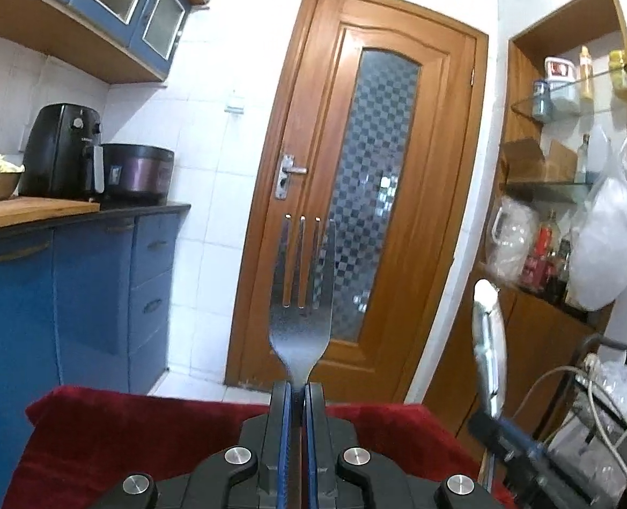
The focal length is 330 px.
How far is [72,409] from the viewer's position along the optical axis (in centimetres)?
29.2

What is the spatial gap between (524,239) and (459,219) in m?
0.353

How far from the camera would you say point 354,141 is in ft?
4.232

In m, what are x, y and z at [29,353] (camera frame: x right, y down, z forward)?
(-0.572, 0.173, 0.461)

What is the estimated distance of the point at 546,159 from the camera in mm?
891

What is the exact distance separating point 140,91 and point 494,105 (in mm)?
1559

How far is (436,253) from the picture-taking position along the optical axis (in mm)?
1356

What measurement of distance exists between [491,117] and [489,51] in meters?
0.370

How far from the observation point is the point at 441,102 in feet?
4.121

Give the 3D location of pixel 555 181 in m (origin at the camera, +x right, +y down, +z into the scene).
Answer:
(0.747, -0.257, 0.812)

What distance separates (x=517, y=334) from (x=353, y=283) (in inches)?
27.99

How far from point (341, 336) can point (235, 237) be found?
0.624 m

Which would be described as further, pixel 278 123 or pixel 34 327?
pixel 278 123

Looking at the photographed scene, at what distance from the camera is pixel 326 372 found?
142.6 centimetres

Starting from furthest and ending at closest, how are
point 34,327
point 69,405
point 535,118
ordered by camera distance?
point 535,118, point 34,327, point 69,405

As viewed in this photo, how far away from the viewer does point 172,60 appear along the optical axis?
118.1 cm

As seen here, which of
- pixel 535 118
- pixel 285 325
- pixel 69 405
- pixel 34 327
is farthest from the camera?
pixel 535 118

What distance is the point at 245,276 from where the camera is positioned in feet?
4.430

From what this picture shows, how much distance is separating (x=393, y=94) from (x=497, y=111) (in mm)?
475

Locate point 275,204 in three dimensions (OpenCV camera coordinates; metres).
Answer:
(-0.150, -0.200, 1.311)

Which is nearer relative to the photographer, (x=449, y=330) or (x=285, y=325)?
(x=285, y=325)

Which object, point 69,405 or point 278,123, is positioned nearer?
point 69,405

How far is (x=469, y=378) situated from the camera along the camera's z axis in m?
1.033
